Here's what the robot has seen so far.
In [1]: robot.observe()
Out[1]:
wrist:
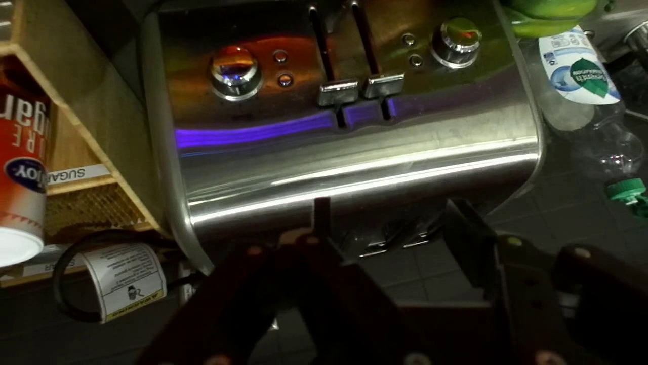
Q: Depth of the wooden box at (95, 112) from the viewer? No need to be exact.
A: 28 cm
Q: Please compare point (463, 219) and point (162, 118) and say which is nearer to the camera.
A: point (463, 219)
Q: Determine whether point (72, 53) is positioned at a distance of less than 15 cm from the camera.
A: no
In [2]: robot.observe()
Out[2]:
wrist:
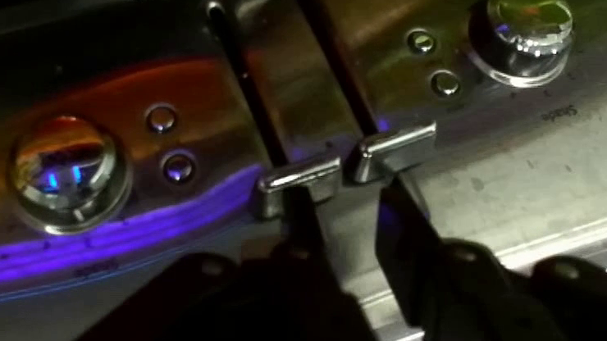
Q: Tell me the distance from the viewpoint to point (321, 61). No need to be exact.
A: 22 cm
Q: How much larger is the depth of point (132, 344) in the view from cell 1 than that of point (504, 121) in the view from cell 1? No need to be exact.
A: 16 cm
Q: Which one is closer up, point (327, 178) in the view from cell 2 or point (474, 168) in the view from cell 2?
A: point (327, 178) in the view from cell 2
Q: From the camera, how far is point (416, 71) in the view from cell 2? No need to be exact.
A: 22 cm
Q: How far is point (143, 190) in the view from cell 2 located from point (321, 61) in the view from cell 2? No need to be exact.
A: 8 cm
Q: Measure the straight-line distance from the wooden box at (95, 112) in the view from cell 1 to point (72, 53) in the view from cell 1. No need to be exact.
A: 4 cm
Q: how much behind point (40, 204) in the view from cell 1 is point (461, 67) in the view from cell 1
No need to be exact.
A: 5 cm
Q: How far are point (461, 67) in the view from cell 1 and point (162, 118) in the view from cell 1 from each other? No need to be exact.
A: 22 cm
